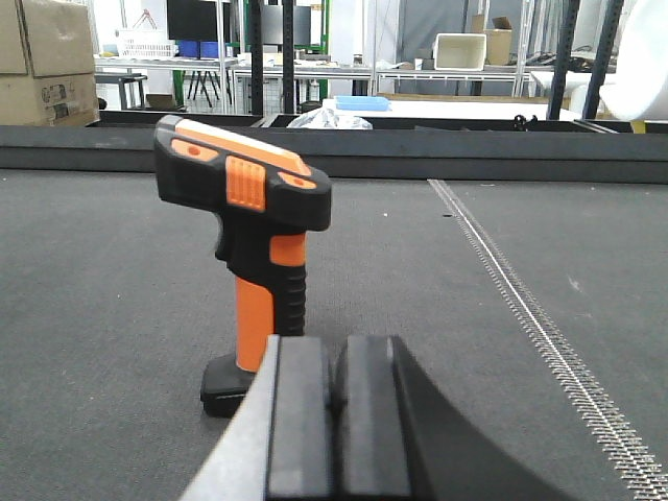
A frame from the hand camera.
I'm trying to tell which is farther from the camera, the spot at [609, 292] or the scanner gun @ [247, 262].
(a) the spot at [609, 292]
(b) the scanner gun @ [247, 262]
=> a
